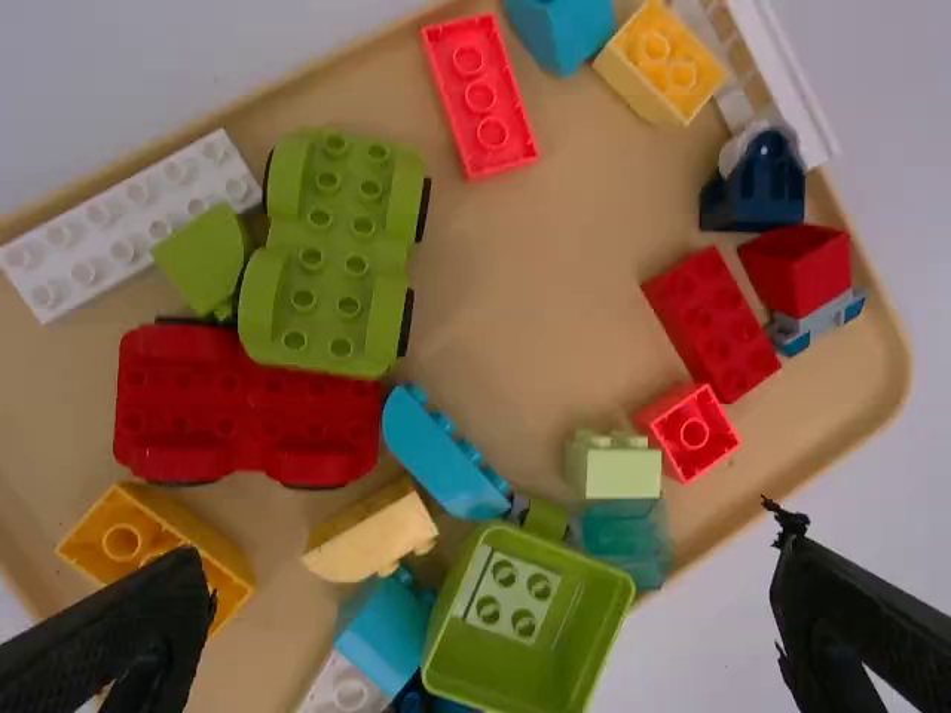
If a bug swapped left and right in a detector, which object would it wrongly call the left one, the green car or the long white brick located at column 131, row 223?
The green car
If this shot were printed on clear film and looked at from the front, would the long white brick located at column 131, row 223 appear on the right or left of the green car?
Left
